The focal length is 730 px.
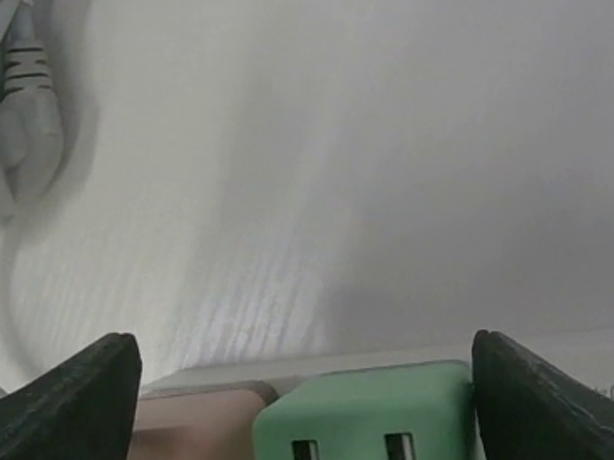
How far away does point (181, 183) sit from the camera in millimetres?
226

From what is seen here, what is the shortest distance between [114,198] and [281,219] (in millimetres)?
57

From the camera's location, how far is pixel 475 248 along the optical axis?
7.89 inches

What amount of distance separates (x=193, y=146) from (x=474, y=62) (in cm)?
8.7

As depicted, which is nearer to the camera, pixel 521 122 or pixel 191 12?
pixel 521 122

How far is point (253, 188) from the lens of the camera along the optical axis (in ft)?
0.720

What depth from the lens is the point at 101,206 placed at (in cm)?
23.3

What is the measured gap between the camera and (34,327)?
23.7 centimetres

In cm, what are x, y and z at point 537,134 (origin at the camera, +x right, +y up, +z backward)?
(6.3, 2.6, -19.8)

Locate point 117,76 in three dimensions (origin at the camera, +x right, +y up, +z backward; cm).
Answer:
(-6.0, 4.9, -23.4)

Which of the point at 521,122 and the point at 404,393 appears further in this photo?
the point at 521,122

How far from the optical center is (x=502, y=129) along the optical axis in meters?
0.201

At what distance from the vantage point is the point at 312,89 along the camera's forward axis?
0.710 feet

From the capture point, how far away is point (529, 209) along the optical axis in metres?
0.197

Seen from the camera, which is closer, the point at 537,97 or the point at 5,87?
the point at 537,97

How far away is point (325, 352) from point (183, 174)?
2.77 inches
